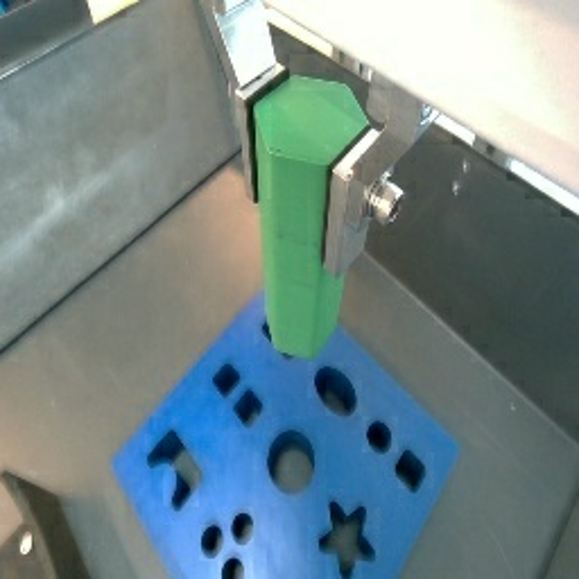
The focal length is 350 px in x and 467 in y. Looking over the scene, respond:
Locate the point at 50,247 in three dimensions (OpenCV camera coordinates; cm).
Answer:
(-30.7, -4.1, 46.3)

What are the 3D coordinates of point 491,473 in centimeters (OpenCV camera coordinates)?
(21.1, 14.0, 35.3)

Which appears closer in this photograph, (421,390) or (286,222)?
(286,222)

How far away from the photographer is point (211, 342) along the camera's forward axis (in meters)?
0.43

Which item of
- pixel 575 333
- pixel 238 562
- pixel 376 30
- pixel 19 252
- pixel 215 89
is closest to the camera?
pixel 376 30

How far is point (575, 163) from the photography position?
0.06 meters

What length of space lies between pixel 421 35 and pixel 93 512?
1.379 ft

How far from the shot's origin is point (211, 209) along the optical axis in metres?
0.53

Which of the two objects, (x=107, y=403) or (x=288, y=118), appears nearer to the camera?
(x=288, y=118)

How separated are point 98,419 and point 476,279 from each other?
477 millimetres

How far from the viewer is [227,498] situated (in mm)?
310

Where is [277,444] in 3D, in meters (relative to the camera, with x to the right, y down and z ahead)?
(-0.006, 0.113, 0.341)

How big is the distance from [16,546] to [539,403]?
0.55 m

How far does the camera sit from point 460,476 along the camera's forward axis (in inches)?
13.92

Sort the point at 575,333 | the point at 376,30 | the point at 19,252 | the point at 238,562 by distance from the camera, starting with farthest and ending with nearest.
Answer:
the point at 19,252
the point at 575,333
the point at 238,562
the point at 376,30

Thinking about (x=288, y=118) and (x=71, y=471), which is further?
(x=71, y=471)

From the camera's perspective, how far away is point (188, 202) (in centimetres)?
54.0

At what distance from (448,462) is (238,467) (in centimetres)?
18.9

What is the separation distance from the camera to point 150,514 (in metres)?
0.31

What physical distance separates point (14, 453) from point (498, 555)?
0.51m

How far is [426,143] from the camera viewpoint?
0.56 m

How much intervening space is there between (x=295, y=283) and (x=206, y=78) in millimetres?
480

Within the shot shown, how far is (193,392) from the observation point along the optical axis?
35.5 centimetres
